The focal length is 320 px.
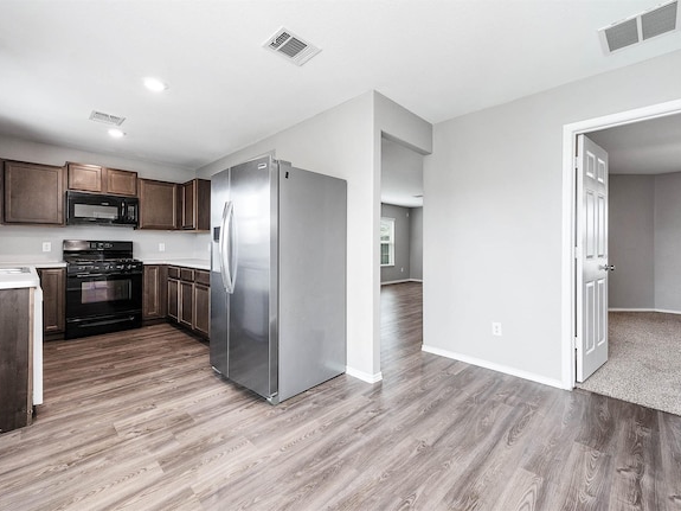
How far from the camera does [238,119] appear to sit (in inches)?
139

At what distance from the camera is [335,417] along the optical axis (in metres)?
2.25

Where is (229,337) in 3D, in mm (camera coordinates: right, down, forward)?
(-962, 712, 2850)

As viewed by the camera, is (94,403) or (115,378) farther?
(115,378)

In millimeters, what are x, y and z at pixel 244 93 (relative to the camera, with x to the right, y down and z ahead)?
(-851, -1449, 2924)

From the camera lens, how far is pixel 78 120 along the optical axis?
359 centimetres

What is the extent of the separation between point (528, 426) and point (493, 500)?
80 centimetres

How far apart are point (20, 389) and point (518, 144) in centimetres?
419

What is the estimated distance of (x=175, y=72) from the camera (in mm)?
2595

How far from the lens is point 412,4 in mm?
1798

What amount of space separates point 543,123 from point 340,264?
7.06ft

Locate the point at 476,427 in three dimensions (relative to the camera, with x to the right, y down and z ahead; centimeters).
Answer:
(91, 114, 212)

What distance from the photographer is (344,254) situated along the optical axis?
9.84 ft

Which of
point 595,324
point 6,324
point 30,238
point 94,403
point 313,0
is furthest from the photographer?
point 30,238

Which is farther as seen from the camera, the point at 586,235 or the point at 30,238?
the point at 30,238

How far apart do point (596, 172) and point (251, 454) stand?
3.63 metres

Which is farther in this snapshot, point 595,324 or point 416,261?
point 416,261

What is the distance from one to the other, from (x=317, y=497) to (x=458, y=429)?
3.39 feet

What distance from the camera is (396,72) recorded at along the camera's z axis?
2504mm

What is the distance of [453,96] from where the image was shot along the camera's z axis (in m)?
2.88

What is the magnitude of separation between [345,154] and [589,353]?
2827 millimetres

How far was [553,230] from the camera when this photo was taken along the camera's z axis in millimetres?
2685

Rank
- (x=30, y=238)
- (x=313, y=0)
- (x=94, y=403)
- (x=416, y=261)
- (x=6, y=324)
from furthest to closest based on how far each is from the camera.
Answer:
(x=416, y=261) > (x=30, y=238) > (x=94, y=403) > (x=6, y=324) > (x=313, y=0)
